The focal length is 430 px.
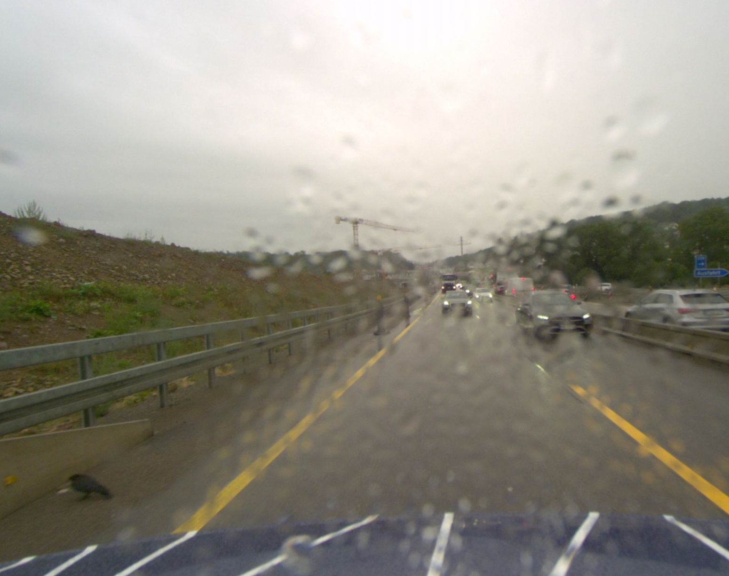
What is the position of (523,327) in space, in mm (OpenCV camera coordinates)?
(5828, 1414, 14613)

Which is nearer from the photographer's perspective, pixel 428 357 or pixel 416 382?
pixel 416 382

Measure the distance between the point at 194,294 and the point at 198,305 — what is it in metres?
0.77

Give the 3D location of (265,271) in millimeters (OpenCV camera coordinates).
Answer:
(-6897, -1208, 34203)

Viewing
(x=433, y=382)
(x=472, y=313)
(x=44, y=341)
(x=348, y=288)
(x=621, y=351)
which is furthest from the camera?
(x=348, y=288)

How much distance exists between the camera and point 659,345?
9.48m

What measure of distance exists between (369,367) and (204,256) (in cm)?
2049

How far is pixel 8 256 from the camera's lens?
14.4 metres

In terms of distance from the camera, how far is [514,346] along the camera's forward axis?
1170cm

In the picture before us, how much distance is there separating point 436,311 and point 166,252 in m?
16.7

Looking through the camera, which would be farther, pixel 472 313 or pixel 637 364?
pixel 472 313

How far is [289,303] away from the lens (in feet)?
79.7

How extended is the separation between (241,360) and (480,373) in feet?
15.1

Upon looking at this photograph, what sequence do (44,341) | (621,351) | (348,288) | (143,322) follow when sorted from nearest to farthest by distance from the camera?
1. (621,351)
2. (44,341)
3. (143,322)
4. (348,288)

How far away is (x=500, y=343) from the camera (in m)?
12.5

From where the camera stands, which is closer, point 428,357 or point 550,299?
point 428,357

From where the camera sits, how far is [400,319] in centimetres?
2452

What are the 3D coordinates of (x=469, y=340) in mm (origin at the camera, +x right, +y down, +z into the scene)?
(3563, 1720, 13724)

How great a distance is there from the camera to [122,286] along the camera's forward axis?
16.9 meters

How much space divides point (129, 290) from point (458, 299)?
16758mm

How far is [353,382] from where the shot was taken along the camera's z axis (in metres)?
8.21

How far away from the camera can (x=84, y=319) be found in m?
13.0

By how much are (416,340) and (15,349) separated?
9.78 m
